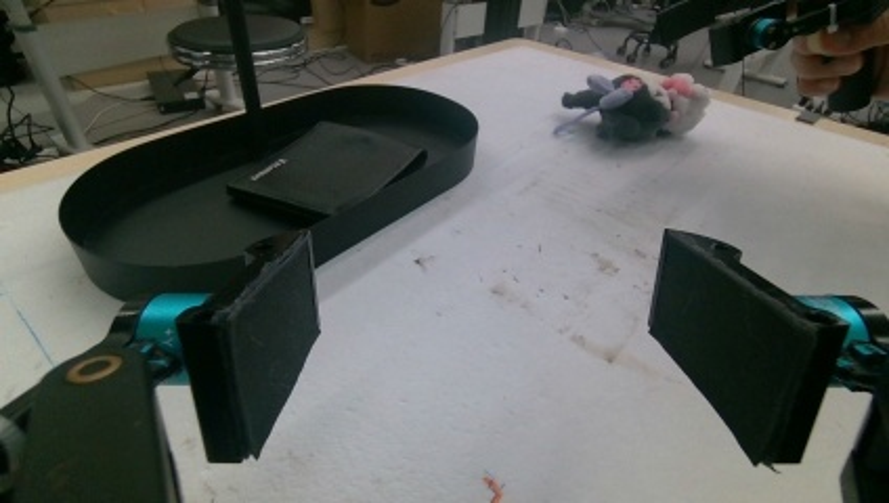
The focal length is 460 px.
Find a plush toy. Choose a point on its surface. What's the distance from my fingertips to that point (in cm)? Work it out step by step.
Where the fingertips would meet: pixel (483, 281), depth: about 11.4 cm
Plush toy: pixel (646, 110), depth: about 41.5 cm
Ahead = object depth - fingertip depth = 41.5 - 11.4 = 30.1 cm
Right of the fingertips: about 17.5 cm
Down from the fingertips: about -13.7 cm
Distance = sqrt(ahead^2 + right^2 + down^2) = sqrt(30.1^2 + 17.5^2 + (-13.7)^2) = 37.4 cm
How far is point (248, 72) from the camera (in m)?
0.327
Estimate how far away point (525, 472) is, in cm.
18.2
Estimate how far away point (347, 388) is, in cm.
20.7
